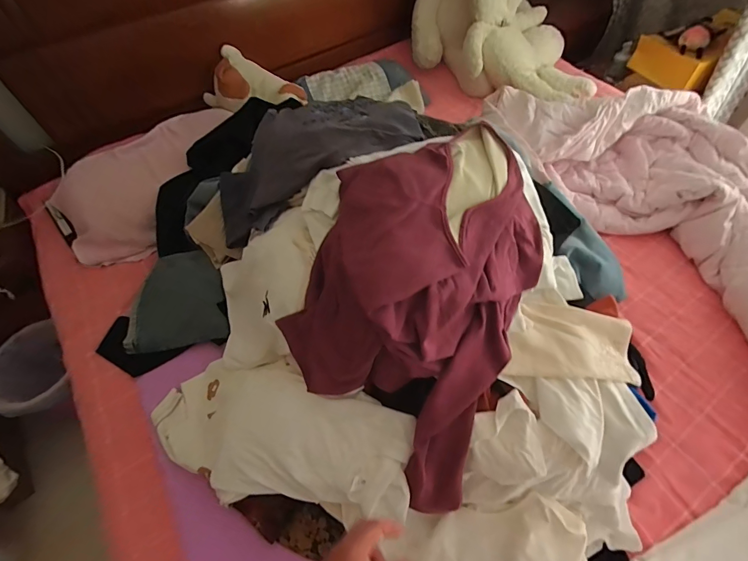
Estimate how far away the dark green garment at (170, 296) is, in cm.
83.3
